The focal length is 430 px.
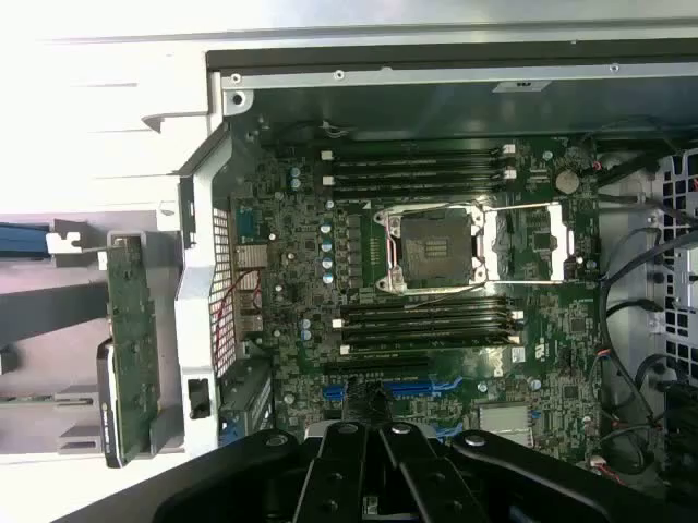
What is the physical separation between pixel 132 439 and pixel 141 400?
0.028m

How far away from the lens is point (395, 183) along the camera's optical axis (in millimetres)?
358

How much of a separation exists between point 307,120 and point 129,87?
0.619 ft

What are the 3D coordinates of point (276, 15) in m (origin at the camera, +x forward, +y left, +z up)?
(0.368, 0.062, 0.217)

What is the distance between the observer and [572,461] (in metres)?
0.374

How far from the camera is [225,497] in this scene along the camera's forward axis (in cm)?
8.7

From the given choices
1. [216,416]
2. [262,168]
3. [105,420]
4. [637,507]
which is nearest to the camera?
[637,507]

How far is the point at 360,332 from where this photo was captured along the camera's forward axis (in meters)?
0.359

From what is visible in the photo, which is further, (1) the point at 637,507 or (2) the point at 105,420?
(2) the point at 105,420

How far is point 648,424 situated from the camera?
13.72 inches

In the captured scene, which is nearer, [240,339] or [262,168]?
[240,339]

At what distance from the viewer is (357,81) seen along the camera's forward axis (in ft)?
0.686

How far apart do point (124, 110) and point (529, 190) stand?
35.5cm

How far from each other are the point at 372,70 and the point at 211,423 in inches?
7.50

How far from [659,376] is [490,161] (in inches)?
9.58

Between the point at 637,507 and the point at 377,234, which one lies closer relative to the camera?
the point at 637,507

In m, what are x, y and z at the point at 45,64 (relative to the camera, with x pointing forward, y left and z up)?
(0.367, 0.262, 0.175)

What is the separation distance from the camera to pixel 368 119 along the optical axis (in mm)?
300

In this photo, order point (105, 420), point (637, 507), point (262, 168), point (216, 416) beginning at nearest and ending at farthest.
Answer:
point (637, 507), point (216, 416), point (105, 420), point (262, 168)

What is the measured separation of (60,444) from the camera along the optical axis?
0.350 meters

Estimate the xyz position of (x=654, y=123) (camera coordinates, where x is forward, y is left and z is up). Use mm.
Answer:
(336, -243, 113)

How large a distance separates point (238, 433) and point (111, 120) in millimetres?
290

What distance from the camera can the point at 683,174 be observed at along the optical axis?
353 mm
